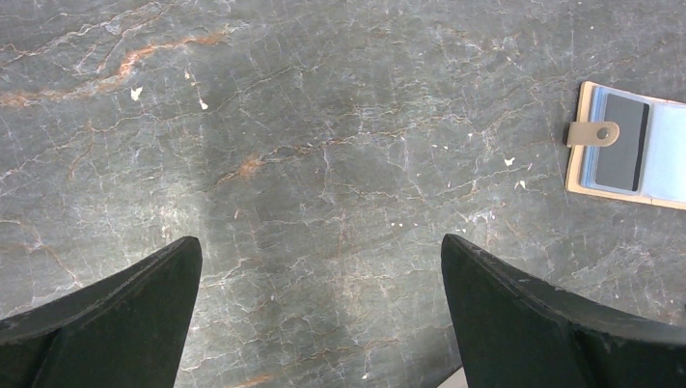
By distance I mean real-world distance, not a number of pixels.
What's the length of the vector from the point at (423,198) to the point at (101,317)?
It's about 30.4 centimetres.

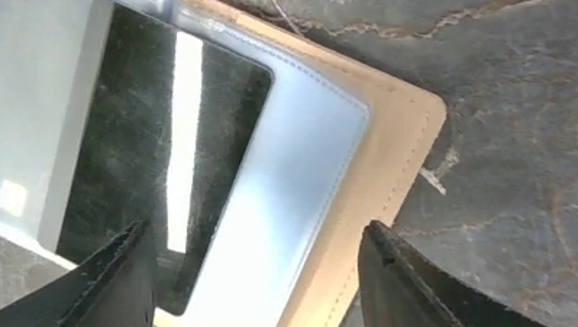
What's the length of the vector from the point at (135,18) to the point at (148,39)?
It's about 0.7 centimetres.

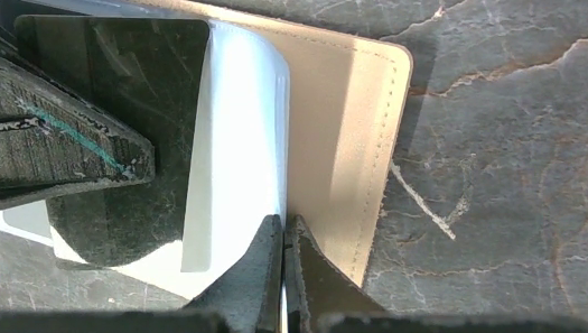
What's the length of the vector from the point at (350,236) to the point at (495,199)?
It's about 4.3 centimetres.

